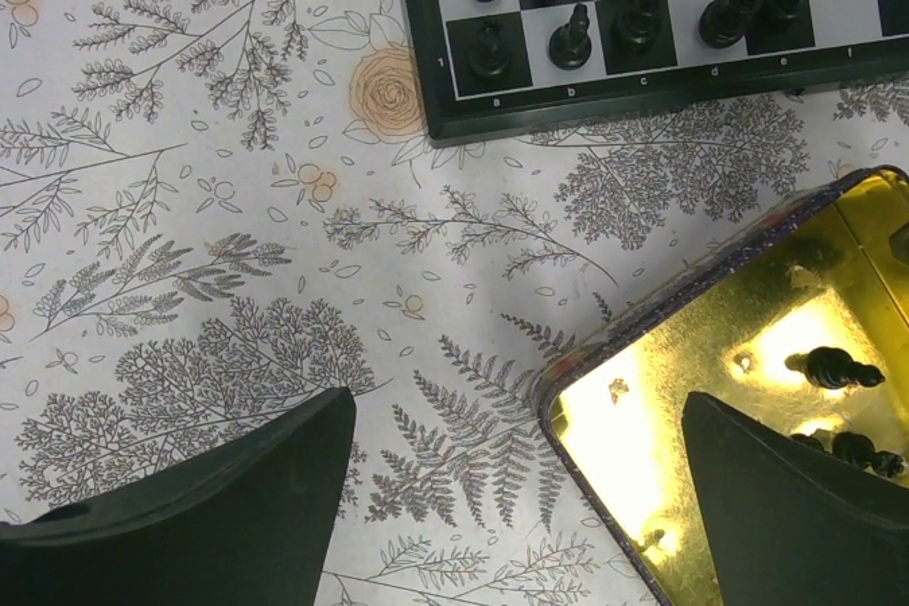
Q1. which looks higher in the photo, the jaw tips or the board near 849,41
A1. the board near 849,41

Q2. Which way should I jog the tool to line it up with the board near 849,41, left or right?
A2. right

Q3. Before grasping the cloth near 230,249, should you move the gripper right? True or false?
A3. false

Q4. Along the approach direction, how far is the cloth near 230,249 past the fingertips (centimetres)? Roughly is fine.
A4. roughly 10 cm

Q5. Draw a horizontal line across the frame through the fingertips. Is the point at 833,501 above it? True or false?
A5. false

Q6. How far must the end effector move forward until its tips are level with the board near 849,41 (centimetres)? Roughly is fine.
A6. roughly 18 cm

